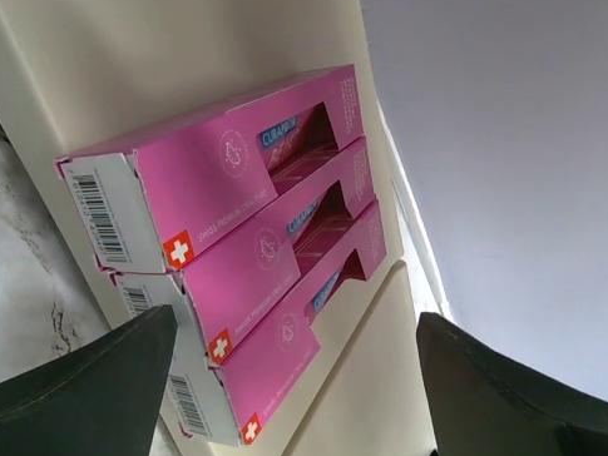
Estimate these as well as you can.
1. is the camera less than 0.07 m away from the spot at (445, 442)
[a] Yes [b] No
b
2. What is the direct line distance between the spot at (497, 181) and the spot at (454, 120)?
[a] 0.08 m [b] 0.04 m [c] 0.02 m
a
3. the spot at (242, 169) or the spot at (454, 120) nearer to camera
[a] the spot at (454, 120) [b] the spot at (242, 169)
b
